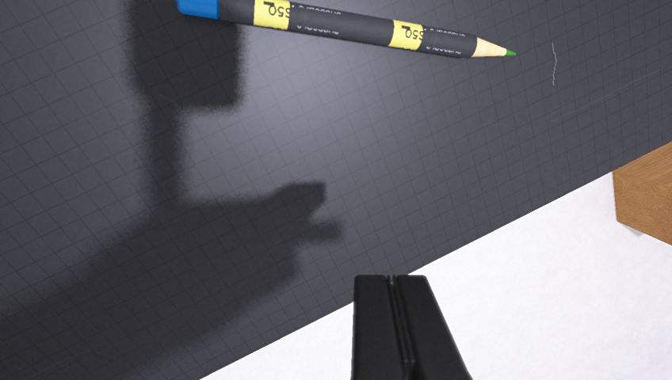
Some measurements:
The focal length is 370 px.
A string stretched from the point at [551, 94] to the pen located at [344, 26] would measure 11.4 cm.
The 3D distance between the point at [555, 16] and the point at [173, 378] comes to 25.9 cm.
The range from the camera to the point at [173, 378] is 19.0 cm.
